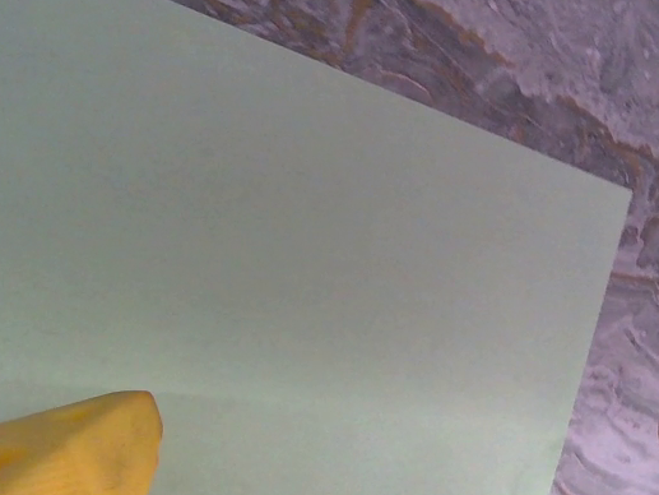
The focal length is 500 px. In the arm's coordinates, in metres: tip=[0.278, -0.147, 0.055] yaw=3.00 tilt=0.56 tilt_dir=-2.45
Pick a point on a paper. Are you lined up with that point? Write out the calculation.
Paper: pixel (349, 285)
Going straight down, the gripper lands at: (344, 356)
Error right in the image: about 0.001 m
Error up in the image: about 0.019 m
Image right, in the arm's axes = (cos(yaw), sin(yaw)) = (cos(3.00), sin(3.00)) = (-0.990, 0.141)
Image up, in the arm's axes = (-sin(yaw), cos(yaw)) = (-0.141, -0.990)
Move = error right * image right + error up * image up = 0.001 * (-0.990, 0.141) + 0.019 * (-0.141, -0.990) = (-0.004, -0.019) m
Goal = tip + move = (0.278, -0.147) + (-0.004, -0.019) = (0.274, -0.166) m
Distance to move = sqrt((-0.004)^2 + (-0.019)^2) = 0.019 m
Lined up (within 0.02 m)? 0.019 < 0.02, so yes
